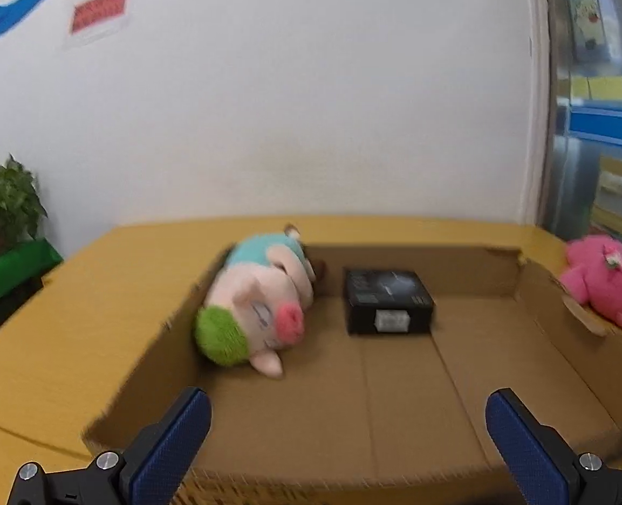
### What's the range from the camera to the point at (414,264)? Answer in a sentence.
Along the camera's viewing axis, the point at (414,264) is 449 mm out.

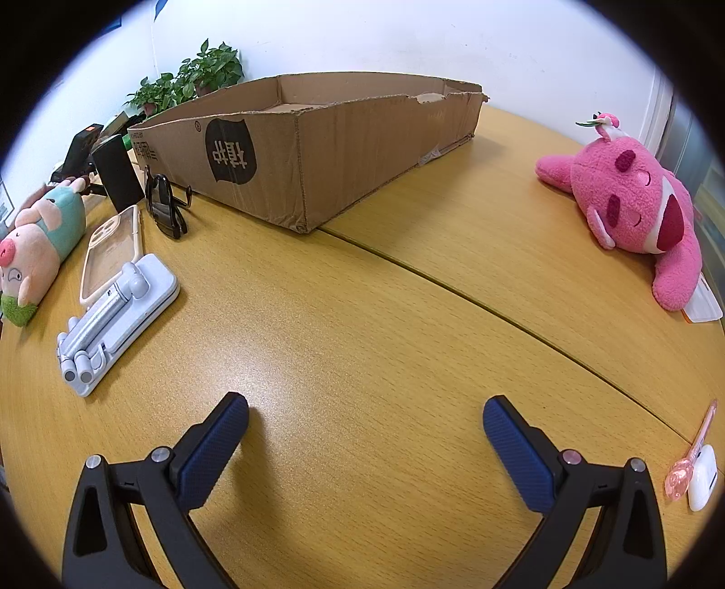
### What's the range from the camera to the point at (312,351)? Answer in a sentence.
Along the camera's viewing axis, the point at (312,351) is 157 mm out.

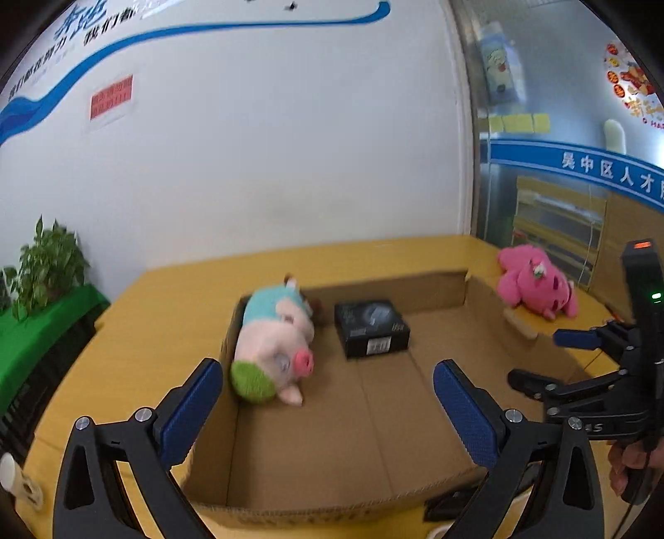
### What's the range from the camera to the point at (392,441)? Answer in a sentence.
Along the camera's viewing axis, the point at (392,441) is 243 mm out.

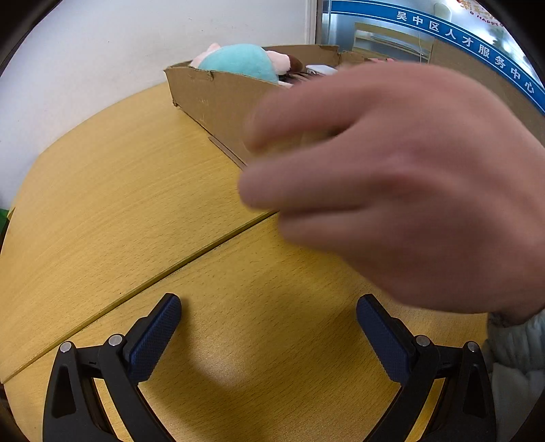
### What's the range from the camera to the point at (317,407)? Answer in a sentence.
Along the camera's viewing axis, the point at (317,407) is 84 mm out.

